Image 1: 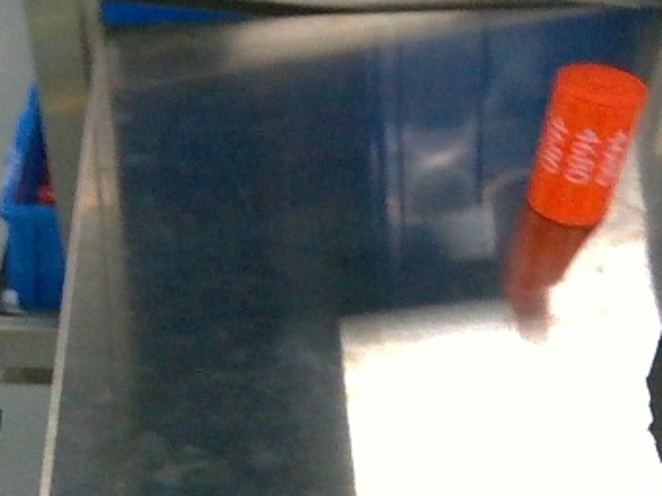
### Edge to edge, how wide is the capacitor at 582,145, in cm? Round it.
5

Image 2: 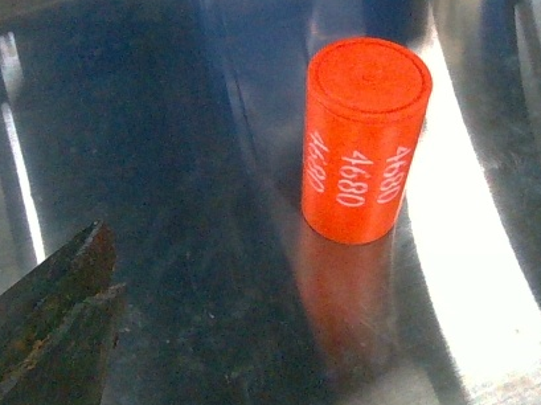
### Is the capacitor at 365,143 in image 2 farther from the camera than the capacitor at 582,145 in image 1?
no

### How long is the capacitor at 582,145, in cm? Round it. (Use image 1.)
9

